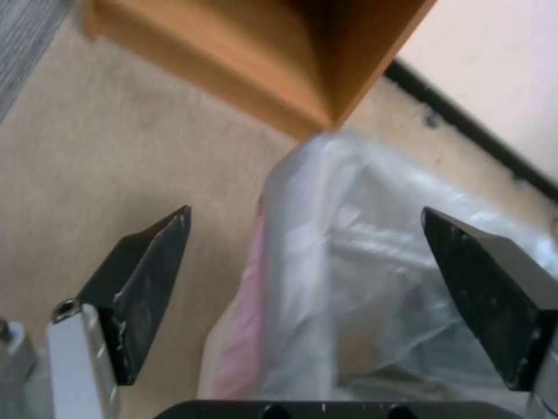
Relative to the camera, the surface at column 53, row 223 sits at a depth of 30.8 cm.
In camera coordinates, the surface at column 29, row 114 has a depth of 33.7 cm.
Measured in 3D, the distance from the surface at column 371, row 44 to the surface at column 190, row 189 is 31.7 cm.
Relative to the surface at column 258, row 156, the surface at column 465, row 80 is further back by 32.3 cm.
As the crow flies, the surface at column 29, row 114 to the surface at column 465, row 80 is 96.0 cm.
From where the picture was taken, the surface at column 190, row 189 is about 39.6 cm away.
